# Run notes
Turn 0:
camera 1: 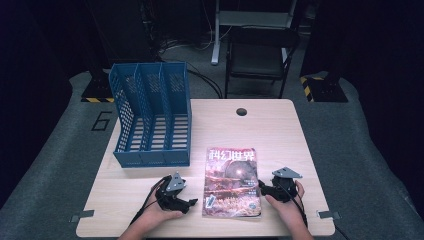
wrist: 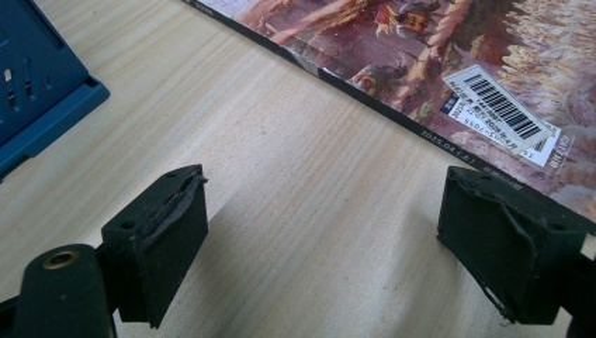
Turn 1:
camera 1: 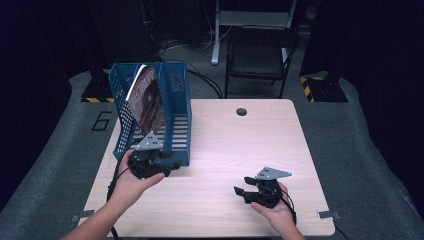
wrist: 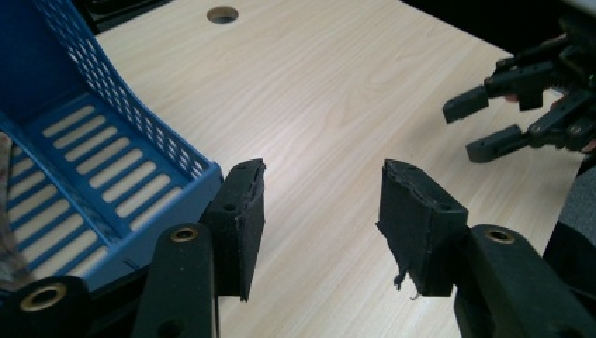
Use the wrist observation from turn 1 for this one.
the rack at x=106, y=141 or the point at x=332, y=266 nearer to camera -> the point at x=332, y=266
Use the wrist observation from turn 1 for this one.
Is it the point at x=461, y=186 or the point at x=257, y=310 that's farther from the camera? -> the point at x=461, y=186
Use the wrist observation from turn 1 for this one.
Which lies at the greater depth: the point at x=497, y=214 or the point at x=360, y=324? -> the point at x=497, y=214
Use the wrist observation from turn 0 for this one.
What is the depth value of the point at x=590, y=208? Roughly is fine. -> 10 cm
